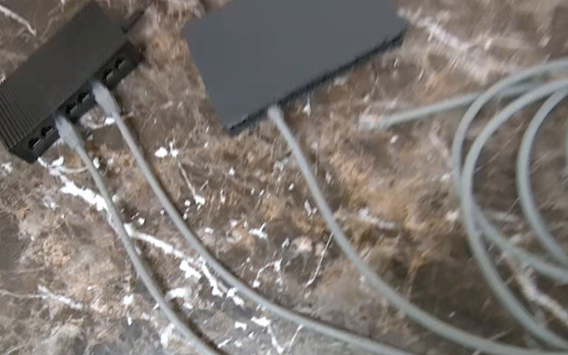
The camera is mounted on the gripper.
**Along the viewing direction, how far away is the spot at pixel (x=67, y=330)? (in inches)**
11.8 in

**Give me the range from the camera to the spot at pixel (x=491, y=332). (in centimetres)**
24.9 cm

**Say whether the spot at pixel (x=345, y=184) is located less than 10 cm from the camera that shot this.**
no

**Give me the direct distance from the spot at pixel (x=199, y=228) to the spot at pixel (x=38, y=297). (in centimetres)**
14.9 cm

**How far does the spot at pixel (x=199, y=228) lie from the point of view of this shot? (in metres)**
0.308 m

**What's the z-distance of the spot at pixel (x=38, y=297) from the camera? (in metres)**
0.315 m

